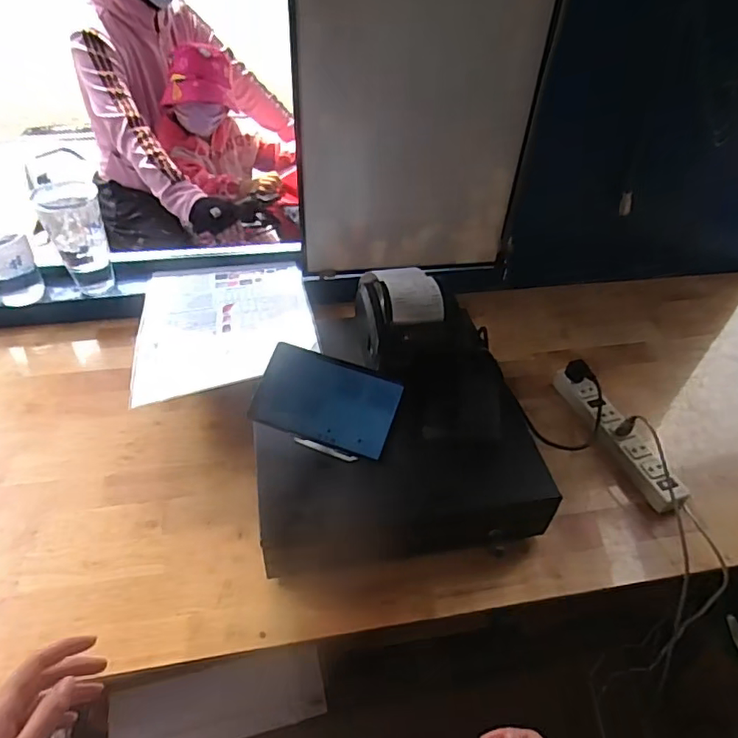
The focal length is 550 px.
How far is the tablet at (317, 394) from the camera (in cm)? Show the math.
Endpoints: (260, 378), (391, 425)
Real span ≈ 19.4 cm
Apparent span = √((391 − 260)² + (425 − 378)²) = 139 px
Distance from the camera = focal length × real span / apparent span = 550 × 19.4 / 139 = 76.8 cm
